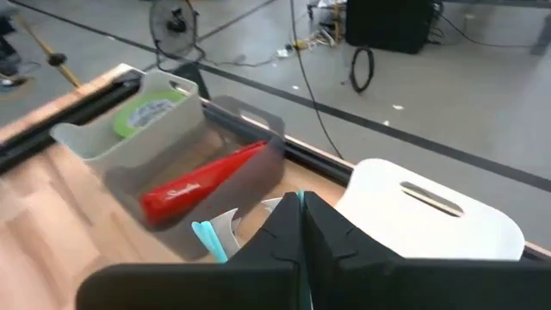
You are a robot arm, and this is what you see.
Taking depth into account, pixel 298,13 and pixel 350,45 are 40 inches apart.
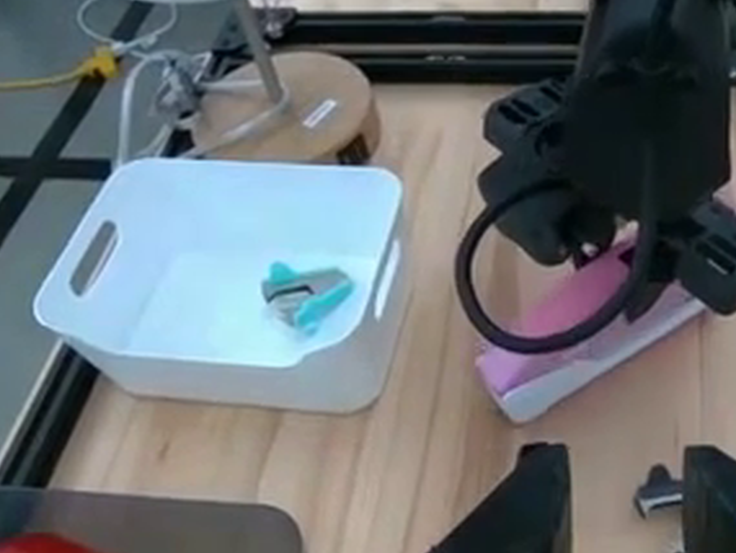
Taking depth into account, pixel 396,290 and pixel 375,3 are 14 inches apart.
